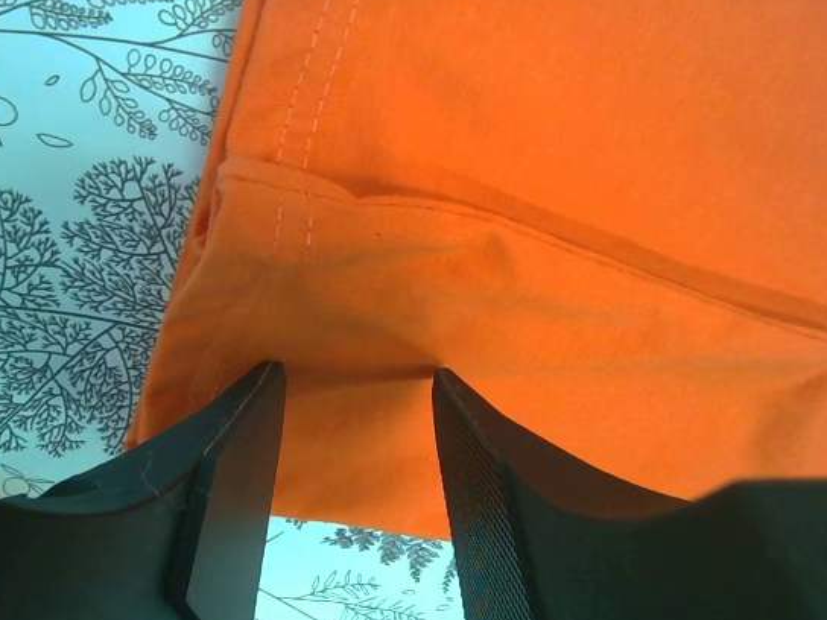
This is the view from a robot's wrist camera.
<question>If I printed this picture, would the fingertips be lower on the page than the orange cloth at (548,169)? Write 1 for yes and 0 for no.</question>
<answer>1</answer>
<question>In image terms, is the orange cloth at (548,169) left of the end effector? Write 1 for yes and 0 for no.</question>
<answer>0</answer>
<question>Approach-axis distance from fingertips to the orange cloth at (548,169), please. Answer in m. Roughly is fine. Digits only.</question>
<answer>0.04</answer>
